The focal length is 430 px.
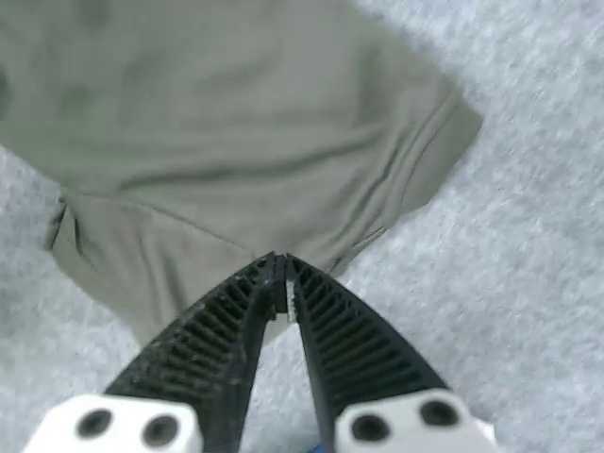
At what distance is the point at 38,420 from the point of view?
0.892ft

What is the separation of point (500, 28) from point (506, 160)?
66mm

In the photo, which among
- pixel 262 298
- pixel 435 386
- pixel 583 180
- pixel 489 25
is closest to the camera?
pixel 435 386

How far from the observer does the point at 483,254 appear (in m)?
0.24

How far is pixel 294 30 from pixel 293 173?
0.227ft

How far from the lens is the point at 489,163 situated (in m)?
0.23

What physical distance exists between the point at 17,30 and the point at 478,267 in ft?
0.88

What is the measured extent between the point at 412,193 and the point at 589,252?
0.365 feet

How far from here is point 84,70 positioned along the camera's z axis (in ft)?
0.69

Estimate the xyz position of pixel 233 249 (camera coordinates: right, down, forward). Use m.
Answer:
(-0.036, 0.017, 0.240)

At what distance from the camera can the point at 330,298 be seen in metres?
0.11

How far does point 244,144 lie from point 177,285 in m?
0.09

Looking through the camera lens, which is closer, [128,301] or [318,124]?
[318,124]

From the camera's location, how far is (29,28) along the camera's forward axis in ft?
0.67

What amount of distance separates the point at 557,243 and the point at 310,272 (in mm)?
187

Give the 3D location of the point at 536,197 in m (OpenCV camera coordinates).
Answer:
(0.132, -0.012, 0.236)

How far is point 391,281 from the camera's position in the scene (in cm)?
24.9

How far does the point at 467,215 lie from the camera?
0.780ft

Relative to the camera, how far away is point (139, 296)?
24.8cm

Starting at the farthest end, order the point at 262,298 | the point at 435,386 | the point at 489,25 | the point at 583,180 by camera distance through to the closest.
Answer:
the point at 583,180, the point at 489,25, the point at 262,298, the point at 435,386

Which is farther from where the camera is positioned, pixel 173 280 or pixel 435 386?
pixel 173 280

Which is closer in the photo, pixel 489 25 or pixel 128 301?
pixel 489 25

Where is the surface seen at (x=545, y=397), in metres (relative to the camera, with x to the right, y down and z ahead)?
(0.162, 0.116, 0.279)
